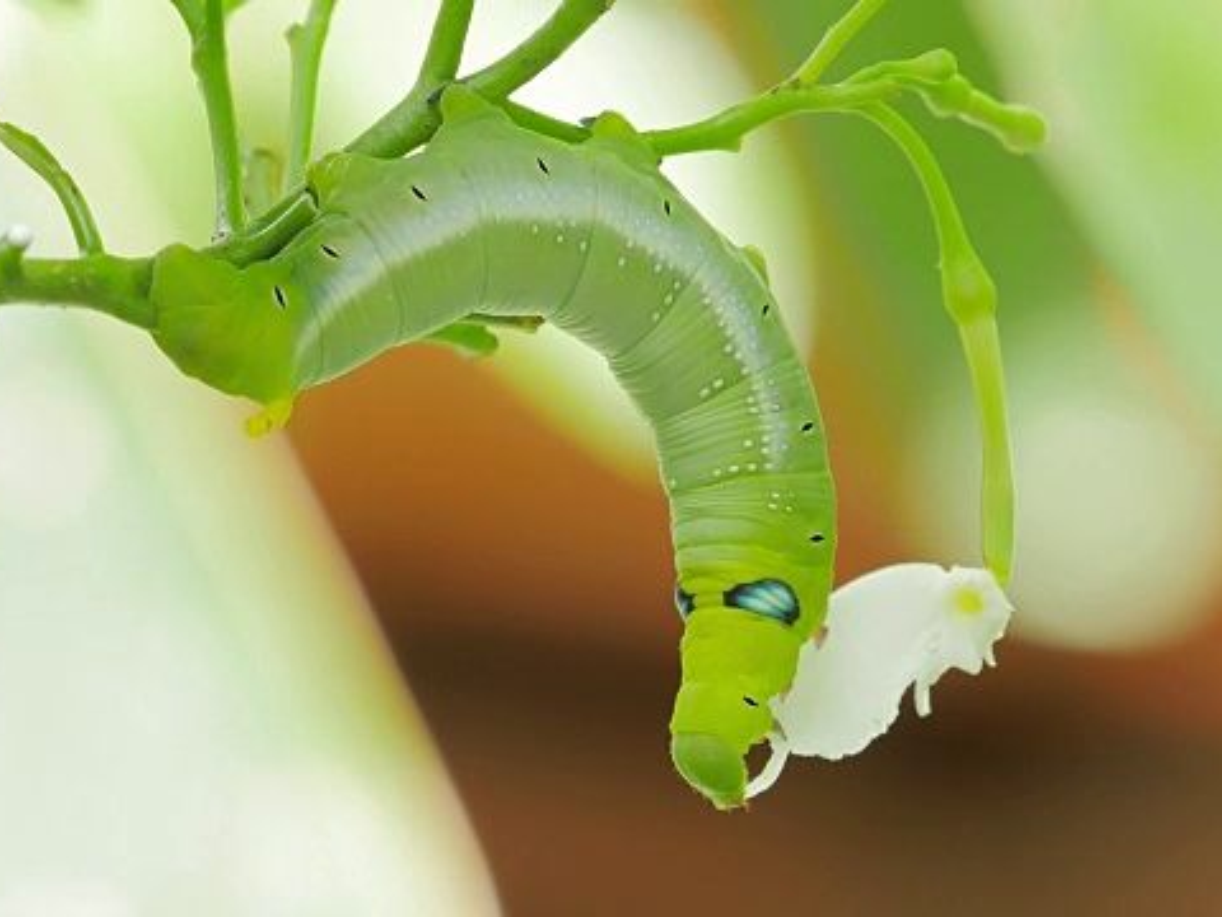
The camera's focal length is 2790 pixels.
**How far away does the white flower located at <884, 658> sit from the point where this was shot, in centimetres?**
18.1 centimetres.

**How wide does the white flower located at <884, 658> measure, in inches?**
0.4 inches.

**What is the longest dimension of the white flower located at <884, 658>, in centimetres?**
2.1 centimetres.

